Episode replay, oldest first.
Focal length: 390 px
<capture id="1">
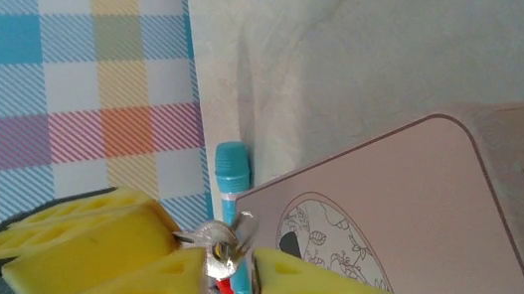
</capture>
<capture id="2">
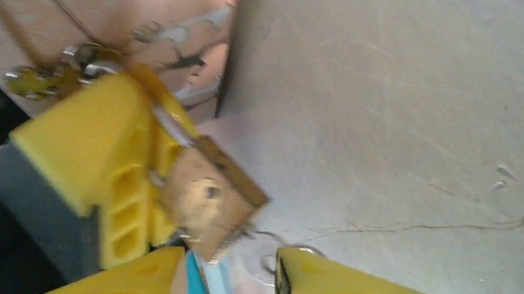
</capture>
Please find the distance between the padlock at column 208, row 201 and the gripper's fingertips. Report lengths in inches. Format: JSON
{"answer_in": 0.8}
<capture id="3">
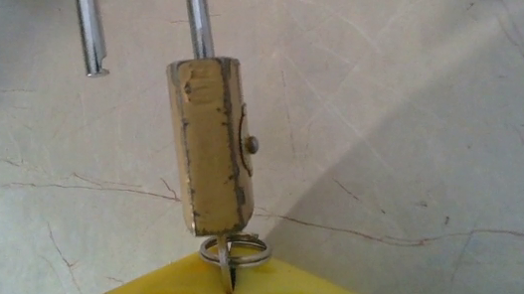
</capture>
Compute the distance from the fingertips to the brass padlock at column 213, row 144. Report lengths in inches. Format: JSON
{"answer_in": 1.7}
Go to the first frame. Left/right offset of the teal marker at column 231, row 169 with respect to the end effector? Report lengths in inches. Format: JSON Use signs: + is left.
{"left_in": -0.3}
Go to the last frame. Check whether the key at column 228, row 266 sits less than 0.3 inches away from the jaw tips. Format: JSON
{"answer": false}
